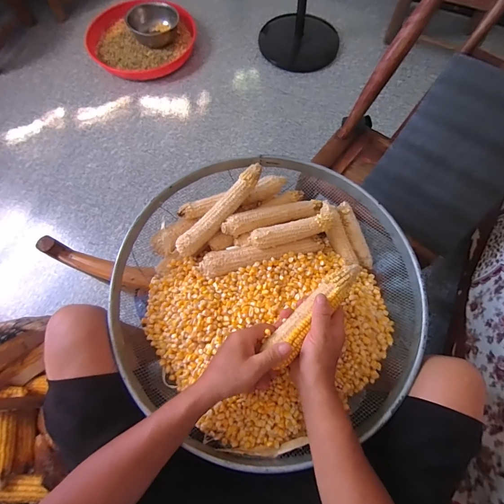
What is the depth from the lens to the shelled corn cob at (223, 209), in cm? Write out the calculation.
Edge pixels: (261, 170), (178, 254)
Actual size across the view: about 21.3 cm
Size in pixels = sqrt((261 - 178)^2 + (254 - 170)^2) = 118 px
Focal length: about 300 px
Depth = focal length * actual size / size in pixels = 300 * 21.3 / 118 = 54.2 cm
